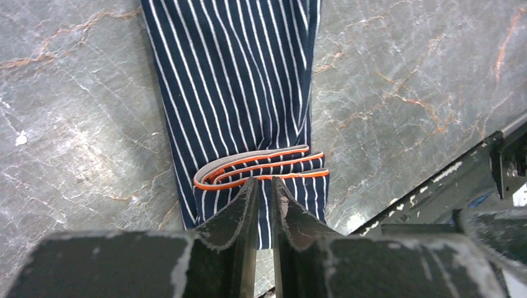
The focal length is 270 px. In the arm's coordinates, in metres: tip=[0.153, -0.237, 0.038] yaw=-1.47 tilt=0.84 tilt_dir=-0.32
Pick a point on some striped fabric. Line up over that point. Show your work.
Striped fabric: at (233, 46)
Going straight down, the gripper lands at: (245, 172)
Error right in the image: about -0.009 m
Error up in the image: about 0.076 m
Image right, in the arm's axes = (cos(yaw), sin(yaw)) = (cos(-1.47), sin(-1.47)) = (0.101, -0.995)
Image up, in the arm's axes = (-sin(yaw), cos(yaw)) = (0.995, 0.101)
Move = error right * image right + error up * image up = -0.009 * (0.101, -0.995) + 0.076 * (0.995, 0.101) = (0.075, 0.017) m
Target = tip + move = (0.153, -0.237) + (0.075, 0.017) = (0.228, -0.220) m
Distance to move = sqrt(0.075^2 + 0.017^2) = 0.077 m
Lined up before the move (within 0.02 m)? 0.077 >= 0.02, so no
